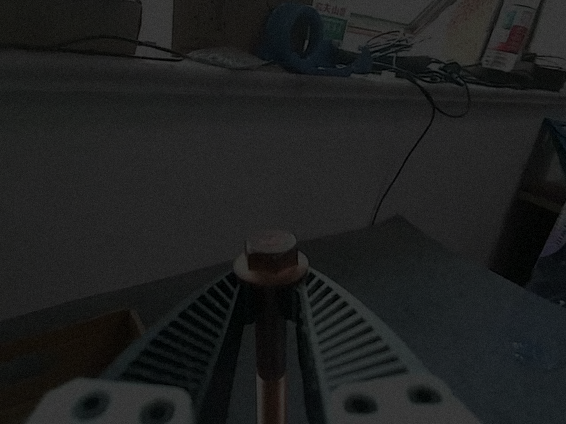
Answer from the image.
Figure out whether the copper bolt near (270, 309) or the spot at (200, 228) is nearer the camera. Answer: copper bolt near (270, 309)
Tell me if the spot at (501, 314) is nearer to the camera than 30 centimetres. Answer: no
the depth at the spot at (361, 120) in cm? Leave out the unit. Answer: 60.9
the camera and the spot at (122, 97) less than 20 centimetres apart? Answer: no
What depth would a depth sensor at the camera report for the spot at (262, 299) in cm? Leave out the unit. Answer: 11.4
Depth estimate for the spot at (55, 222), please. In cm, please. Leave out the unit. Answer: 41.0
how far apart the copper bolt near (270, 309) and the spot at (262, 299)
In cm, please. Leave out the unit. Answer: 0.4
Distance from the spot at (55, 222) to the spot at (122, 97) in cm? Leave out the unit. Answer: 14.4
